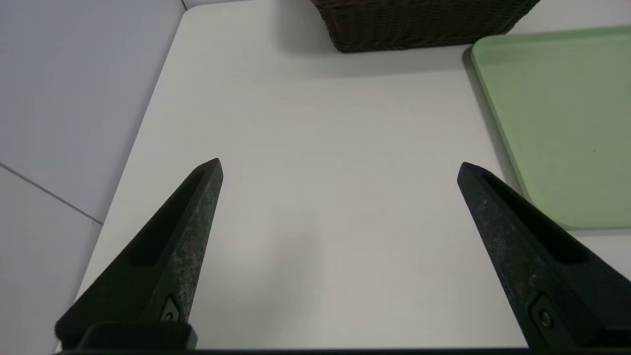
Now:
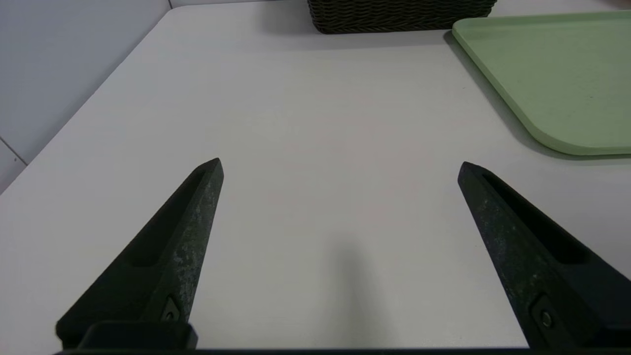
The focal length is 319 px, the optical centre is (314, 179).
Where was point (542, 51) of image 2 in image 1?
[558, 82]
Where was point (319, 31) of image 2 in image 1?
[336, 49]
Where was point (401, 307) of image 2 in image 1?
out of view
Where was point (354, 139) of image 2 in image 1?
[368, 200]
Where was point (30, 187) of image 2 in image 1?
[107, 245]
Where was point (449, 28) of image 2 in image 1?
[470, 45]
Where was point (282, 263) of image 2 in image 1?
[311, 328]
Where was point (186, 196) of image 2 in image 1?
on the gripper
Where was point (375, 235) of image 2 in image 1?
[381, 305]
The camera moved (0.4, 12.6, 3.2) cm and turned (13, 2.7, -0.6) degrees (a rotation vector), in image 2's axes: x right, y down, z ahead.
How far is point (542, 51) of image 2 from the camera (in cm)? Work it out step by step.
Match in image 1: (558, 82)
Lens distortion: small
Corrected for the turn = (558, 82) rotated by (-13, -2.7, 0.6) degrees = (527, 161)
Parallax in y = 161 − 51 = 110 px
Pixels from centre = 161 − 179 = -18 px
Depth = (focal length × move down − pixels from centre × move ahead) / parallax = (319 × 12.6 − (-18) × 3.2) / 110 = (4019.4 − (-57.6)) / 110 = 4077 / 110 = 37.1 cm
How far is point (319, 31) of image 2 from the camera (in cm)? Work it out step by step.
Match in image 1: (336, 49)
Lens distortion: small
Corrected for the turn = (336, 49) rotated by (-13, -2.7, 0.6) degrees = (321, 128)
Parallax in y = 128 − 31 = 97 px
Pixels from centre = 128 − 179 = -51 px
Depth = (focal length × move down − pixels from centre × move ahead) / parallax = (319 × 12.6 − (-51) × 3.2) / 97 = (4019.4 − (-163.2)) / 97 = 4182.6 / 97 = 43.1 cm
